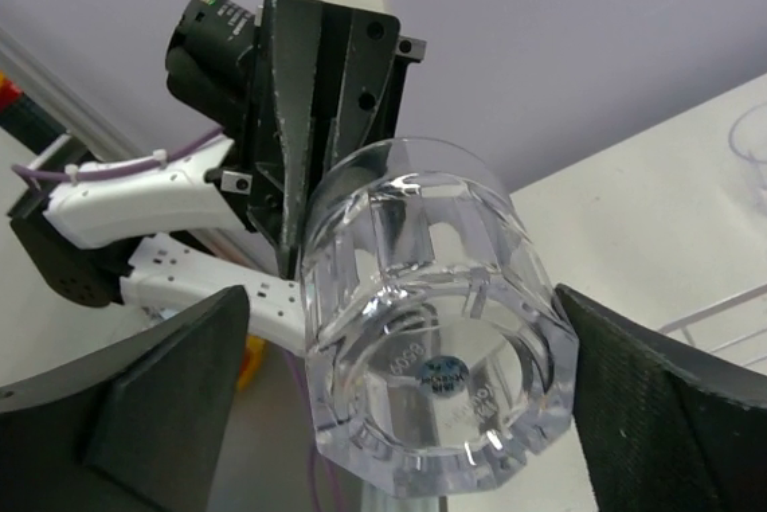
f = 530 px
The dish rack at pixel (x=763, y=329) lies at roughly 43.7 centimeters from the camera.
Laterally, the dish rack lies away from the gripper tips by 30.5 centimeters right.
